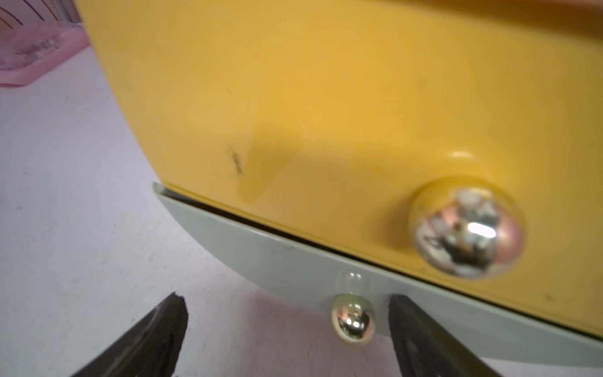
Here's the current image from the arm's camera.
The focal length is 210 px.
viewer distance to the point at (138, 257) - 0.175 m
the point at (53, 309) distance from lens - 0.147 m
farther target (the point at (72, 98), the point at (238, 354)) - the point at (72, 98)
